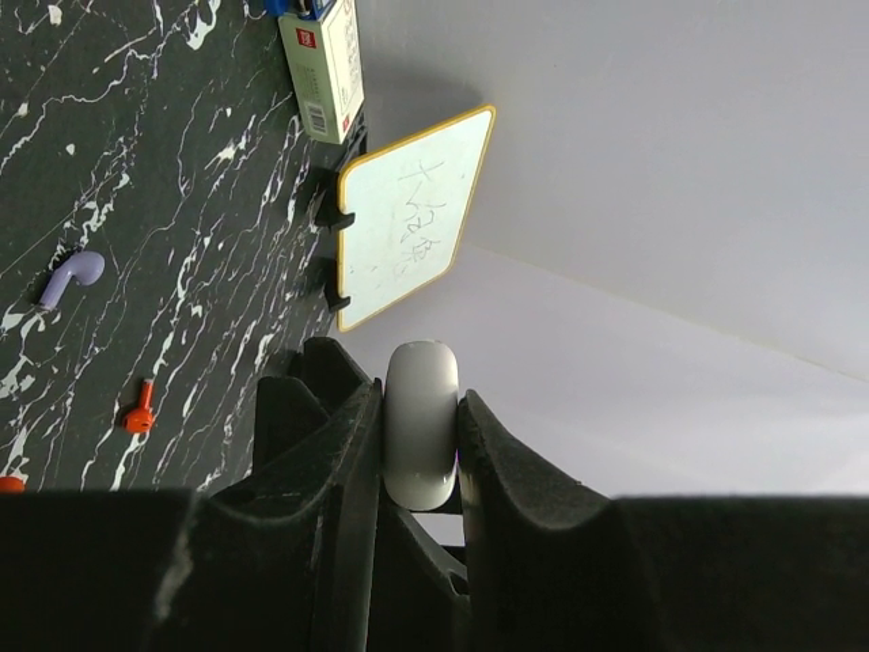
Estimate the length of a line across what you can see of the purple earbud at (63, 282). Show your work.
Actual span ~ 3.1 cm
Endpoints: (40, 301), (100, 255)
Apparent span = sqrt((100 - 40)**2 + (301 - 255)**2) = 76 px
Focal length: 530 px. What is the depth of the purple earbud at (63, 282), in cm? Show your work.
Distance from the camera = focal length * actual span / apparent span = 530 * 3.1 / 76 = 21.6 cm
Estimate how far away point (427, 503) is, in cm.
14.1
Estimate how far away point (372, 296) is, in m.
0.72
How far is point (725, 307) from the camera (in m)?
0.81
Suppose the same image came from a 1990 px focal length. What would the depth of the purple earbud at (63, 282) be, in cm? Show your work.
Distance from the camera = focal length * actual span / apparent span = 1990 * 3.1 / 76 = 81.2 cm
